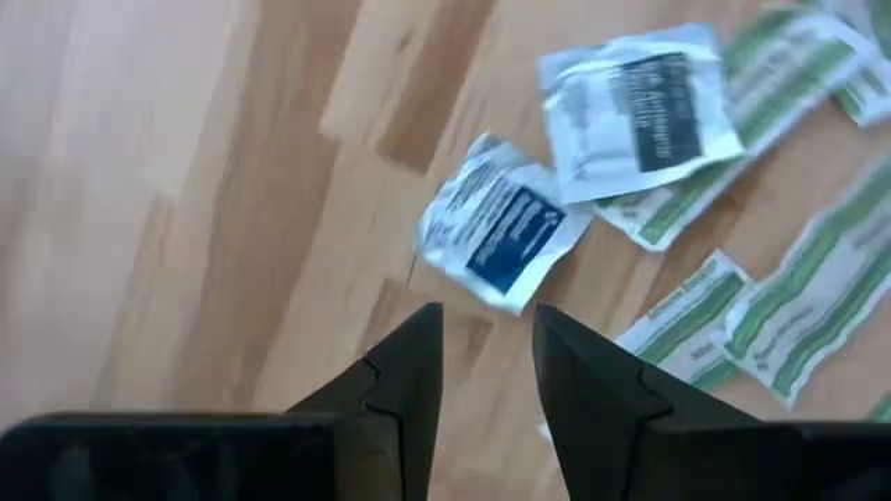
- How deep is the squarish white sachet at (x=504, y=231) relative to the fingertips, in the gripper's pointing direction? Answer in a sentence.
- Along the gripper's pointing direction, the squarish white sachet at (x=504, y=231) lies ahead of the fingertips by 5.6 cm.
